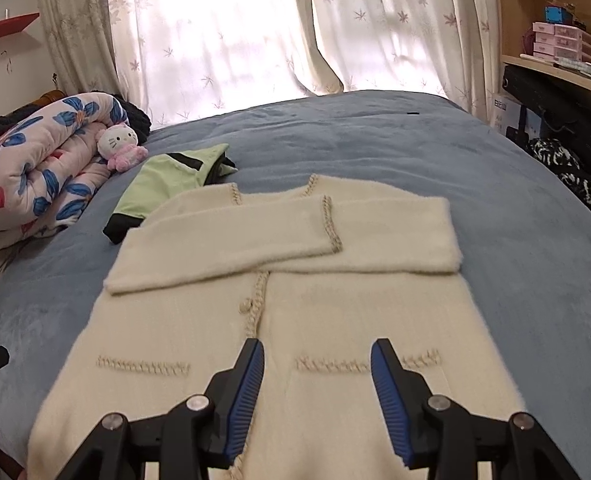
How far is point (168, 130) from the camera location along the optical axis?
4.179 feet

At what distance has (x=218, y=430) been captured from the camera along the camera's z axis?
6.6cm

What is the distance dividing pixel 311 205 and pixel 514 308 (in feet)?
1.11

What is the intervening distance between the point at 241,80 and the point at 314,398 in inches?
55.52

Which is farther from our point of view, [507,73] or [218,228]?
[507,73]

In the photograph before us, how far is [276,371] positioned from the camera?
0.862 ft

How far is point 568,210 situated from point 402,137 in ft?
1.53

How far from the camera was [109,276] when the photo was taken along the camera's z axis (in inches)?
17.10

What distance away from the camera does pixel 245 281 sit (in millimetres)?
385

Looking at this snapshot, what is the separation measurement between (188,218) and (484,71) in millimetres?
1414

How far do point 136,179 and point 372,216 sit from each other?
0.61 metres

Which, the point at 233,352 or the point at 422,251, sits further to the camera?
the point at 422,251

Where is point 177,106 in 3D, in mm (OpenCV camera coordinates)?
(-592, -673, 1295)

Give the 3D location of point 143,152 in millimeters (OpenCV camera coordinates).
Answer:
(-565, -334, 973)

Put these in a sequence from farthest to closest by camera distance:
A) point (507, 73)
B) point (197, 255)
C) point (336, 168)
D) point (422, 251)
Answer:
point (507, 73) > point (336, 168) > point (197, 255) > point (422, 251)

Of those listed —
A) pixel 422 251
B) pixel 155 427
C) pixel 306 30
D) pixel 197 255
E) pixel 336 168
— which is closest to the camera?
pixel 155 427

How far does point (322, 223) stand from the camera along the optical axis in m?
0.44

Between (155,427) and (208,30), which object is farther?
(208,30)

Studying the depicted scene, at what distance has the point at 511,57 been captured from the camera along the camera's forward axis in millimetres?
805

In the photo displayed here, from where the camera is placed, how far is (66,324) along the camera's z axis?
380 mm

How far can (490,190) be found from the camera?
484 millimetres

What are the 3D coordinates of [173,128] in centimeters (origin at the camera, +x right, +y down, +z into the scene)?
(-58.5, -54.4, 127.5)

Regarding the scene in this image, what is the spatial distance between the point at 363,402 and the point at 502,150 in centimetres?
72.8
